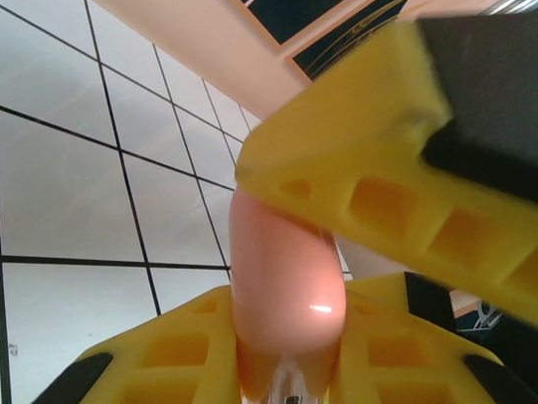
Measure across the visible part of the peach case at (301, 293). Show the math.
Actual size ≈ 2.0 cm
Edge pixels: (233, 295), (344, 293)
Size in pixels = √((344 − 233)² + (295 − 293)²) = 111 px
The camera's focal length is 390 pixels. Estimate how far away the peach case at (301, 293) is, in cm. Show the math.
Distance = focal length × actual size ÷ size in pixels = 390 × 2.0 ÷ 111 = 7.0 cm
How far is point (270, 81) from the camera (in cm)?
69.7
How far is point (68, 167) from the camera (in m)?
0.261
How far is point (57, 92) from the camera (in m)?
0.291
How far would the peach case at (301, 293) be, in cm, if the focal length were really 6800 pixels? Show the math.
Distance = focal length × actual size ÷ size in pixels = 6800 × 2.0 ÷ 111 = 122.5 cm
